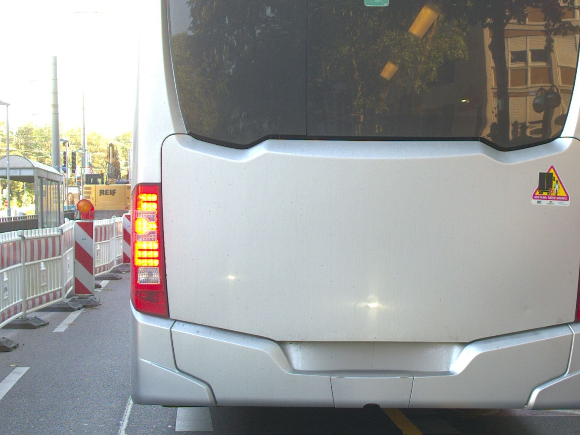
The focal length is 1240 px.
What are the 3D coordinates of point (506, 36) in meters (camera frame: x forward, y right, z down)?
(6.26, 1.10, -0.91)

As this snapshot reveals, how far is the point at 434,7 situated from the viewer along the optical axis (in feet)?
20.7

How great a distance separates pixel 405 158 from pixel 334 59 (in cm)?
61

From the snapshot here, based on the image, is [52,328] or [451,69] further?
[52,328]

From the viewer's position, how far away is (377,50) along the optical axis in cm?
623

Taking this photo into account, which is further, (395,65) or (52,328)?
(52,328)

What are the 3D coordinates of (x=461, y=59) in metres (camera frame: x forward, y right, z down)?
(6.26, 0.87, -0.79)

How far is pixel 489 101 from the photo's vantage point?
6.26 meters

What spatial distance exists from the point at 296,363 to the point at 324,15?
1.75 m

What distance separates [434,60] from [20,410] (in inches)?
168

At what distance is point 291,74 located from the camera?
629 centimetres

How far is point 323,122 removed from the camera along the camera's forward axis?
6260 mm

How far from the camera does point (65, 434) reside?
25.9 feet

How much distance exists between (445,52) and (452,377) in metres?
1.63

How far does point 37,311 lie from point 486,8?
9502 millimetres

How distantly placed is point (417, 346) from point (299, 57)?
5.17 ft

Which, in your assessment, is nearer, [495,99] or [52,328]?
[495,99]

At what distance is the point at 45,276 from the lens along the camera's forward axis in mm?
15103

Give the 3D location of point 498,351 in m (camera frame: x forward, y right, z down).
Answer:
(6.29, 1.06, 0.67)

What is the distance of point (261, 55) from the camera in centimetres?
626

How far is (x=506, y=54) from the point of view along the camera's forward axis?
624 centimetres
